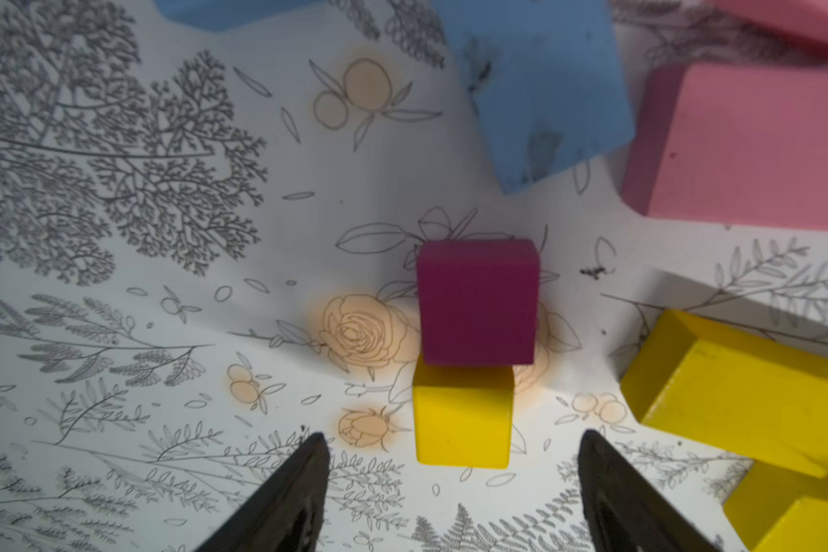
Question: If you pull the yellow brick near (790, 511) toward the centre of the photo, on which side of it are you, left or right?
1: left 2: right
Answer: 1

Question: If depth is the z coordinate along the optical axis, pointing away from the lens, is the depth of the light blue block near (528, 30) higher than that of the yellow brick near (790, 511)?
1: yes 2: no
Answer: 2

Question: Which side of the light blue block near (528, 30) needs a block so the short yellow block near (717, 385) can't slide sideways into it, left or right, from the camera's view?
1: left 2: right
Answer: 2

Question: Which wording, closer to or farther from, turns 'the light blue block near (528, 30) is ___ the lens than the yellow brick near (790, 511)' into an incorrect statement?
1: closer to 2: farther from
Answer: 2

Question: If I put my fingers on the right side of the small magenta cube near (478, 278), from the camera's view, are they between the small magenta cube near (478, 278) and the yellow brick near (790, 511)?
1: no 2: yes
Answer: 2

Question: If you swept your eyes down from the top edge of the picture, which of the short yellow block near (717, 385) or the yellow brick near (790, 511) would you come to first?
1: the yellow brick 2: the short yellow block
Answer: 2

